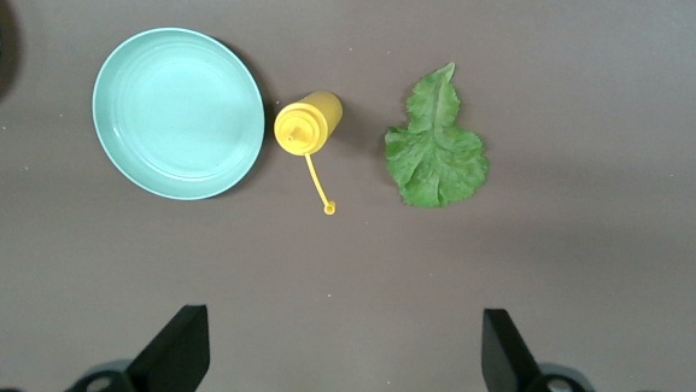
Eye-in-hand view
- In the image seen by the wrist camera, must the arm shift upward or downward to aim at the yellow squeeze bottle?
- Up.
- What's the sideways correction so the jaws line up with the leaf?
- 8 cm to the right.
- Along the approach direction, how far must the gripper still advance to reach the leaf?
- Around 39 cm.
- sideways move needed to align with the yellow squeeze bottle?
- 5 cm to the left.
